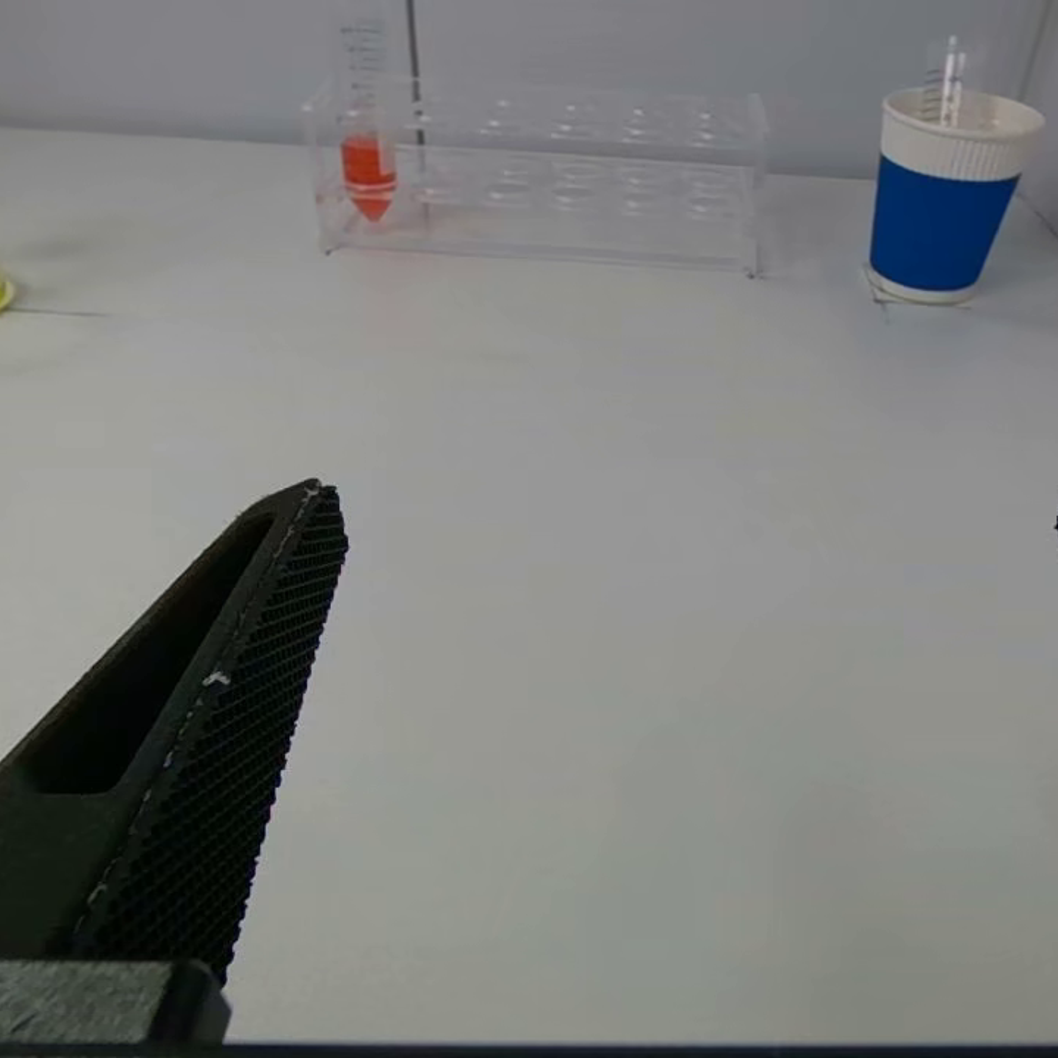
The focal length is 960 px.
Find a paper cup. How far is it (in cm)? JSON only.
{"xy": [951, 166], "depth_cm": 45.0}
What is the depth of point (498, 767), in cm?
25.8
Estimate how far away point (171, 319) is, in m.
0.45
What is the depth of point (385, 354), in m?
0.43
